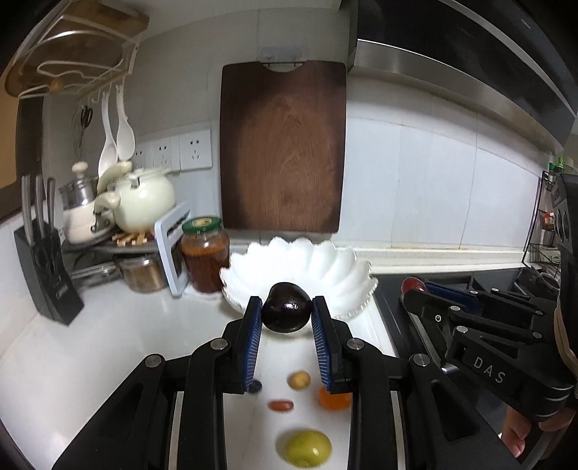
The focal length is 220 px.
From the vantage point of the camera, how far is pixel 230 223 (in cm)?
50.5

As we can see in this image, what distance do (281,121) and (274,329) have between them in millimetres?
417

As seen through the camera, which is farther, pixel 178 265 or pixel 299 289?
pixel 178 265

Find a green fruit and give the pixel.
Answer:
(307,448)

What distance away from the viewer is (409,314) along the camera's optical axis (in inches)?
14.44

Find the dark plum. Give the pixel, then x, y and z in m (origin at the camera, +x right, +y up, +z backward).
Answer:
(287, 307), at (0.001, -0.032, -0.113)

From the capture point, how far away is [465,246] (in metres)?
0.52

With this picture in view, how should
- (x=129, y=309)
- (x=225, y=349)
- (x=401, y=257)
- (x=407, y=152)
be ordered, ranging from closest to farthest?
(x=225, y=349)
(x=129, y=309)
(x=407, y=152)
(x=401, y=257)

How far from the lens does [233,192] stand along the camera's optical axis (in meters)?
0.47

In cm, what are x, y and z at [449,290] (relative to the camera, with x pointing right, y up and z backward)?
(12.6, -3.5, -13.6)

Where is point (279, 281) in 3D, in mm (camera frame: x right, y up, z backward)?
(-15, -76, -476)

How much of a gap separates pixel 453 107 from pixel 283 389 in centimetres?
70.7

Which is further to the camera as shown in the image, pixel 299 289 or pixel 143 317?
pixel 143 317

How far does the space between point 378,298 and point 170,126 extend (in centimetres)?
61.9

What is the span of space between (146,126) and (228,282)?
45.7 centimetres

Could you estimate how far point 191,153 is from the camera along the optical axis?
18.14 inches

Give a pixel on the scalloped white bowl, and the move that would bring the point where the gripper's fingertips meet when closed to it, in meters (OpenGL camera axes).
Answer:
(336, 268), offset (0.111, -0.015, -0.355)

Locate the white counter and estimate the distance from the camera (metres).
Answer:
[126, 344], 0.291 metres

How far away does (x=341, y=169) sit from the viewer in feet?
1.44

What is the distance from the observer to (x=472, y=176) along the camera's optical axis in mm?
435

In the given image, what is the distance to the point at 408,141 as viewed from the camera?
16.70 inches
